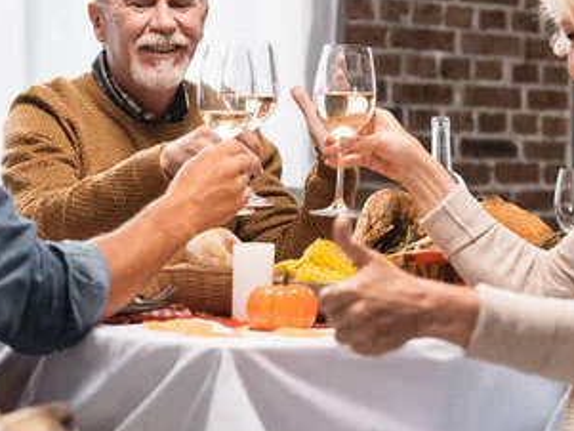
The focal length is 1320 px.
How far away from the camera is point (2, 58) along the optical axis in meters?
3.68

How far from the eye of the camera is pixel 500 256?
1900 millimetres

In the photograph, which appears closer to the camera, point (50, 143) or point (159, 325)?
point (159, 325)

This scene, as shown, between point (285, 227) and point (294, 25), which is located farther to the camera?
point (294, 25)

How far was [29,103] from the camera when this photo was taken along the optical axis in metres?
2.69

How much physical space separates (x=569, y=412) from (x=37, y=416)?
62 cm

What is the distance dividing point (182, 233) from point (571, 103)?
3.15m

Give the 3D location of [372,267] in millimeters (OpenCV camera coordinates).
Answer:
(85, 52, 1321)

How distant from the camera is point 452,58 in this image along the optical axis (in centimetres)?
433

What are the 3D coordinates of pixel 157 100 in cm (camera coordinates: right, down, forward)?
(-28, -25, 281)

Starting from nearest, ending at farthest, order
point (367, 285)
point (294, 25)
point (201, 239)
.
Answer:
point (367, 285), point (201, 239), point (294, 25)

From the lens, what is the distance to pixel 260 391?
1.42 metres

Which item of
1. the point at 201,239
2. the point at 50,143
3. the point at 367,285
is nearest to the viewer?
the point at 367,285

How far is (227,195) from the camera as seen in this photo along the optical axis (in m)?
1.70

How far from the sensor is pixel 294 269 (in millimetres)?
1912

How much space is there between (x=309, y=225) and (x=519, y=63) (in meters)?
2.12

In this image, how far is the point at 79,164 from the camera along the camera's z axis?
8.76 feet

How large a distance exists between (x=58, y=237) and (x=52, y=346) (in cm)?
87

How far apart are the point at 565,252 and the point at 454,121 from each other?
8.16ft

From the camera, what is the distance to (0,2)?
366 centimetres

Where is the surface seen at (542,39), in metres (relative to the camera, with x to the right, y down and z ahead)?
(0.86, -0.59, 4.47)

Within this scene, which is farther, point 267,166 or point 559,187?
point 267,166

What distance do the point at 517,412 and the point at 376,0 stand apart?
8.90 ft
